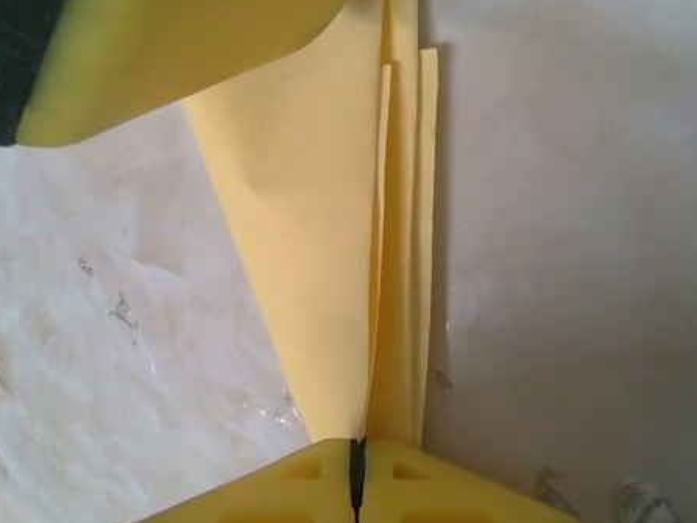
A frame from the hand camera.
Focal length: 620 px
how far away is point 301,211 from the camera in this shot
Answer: 9.8 cm
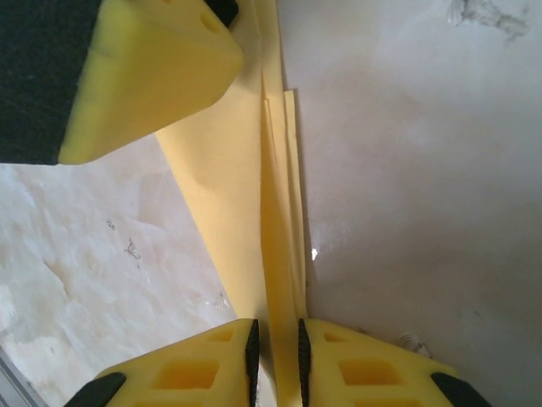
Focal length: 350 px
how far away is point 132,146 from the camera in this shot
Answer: 12.6 cm
